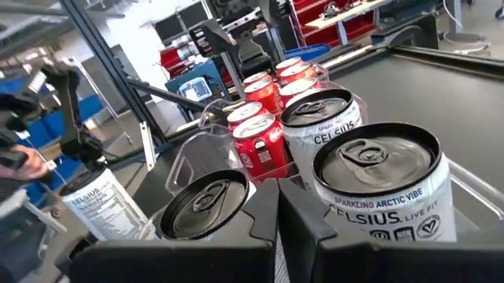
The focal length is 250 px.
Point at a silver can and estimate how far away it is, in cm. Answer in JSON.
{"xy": [382, 168], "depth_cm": 10.8}
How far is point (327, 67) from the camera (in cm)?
78.1
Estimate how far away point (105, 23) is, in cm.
376.1
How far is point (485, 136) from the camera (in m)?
0.32
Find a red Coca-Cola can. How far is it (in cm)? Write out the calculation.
Position in the image: (253, 109)
Edges: (228, 124), (262, 105)
Size in the image = sqrt((262 - 228)^2 + (124 - 105)^2) = 39 px
True size: about 5.3 cm
Depth = focal length * true size / size in the image = 250 * 5.3 / 39 = 34.0 cm
